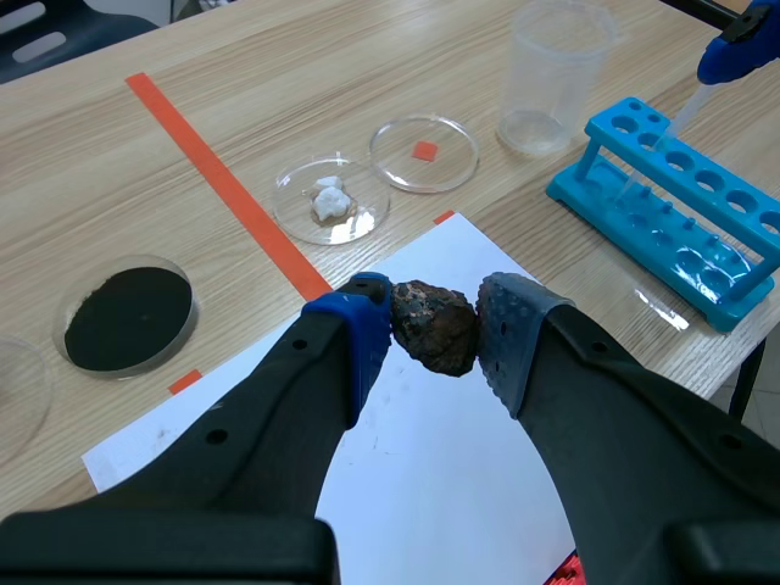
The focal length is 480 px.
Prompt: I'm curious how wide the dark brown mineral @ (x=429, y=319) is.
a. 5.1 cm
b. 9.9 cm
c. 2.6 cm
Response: c

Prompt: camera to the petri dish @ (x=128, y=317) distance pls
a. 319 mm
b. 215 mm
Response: a

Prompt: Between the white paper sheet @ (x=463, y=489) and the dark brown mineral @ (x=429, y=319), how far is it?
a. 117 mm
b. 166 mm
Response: b

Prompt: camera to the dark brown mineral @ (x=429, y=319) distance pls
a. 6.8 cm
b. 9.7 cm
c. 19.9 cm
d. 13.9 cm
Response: d

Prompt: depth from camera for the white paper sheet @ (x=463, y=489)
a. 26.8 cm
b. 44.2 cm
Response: a

